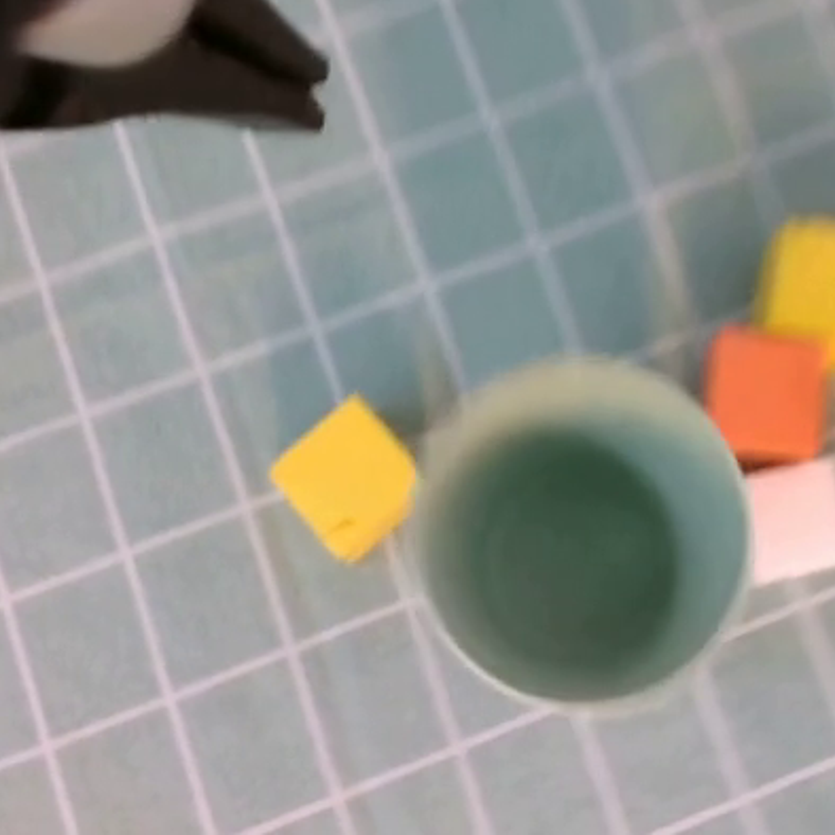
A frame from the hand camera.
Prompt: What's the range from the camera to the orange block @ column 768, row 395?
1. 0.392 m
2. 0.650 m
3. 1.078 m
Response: 1. 0.392 m

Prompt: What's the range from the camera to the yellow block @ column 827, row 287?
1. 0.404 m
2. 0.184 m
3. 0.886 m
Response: 1. 0.404 m

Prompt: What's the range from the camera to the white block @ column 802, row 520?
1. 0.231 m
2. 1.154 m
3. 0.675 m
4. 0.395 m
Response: 4. 0.395 m

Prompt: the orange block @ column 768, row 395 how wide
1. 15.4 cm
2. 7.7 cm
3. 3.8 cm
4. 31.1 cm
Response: 3. 3.8 cm

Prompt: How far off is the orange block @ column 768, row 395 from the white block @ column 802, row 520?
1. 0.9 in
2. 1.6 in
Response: 2. 1.6 in

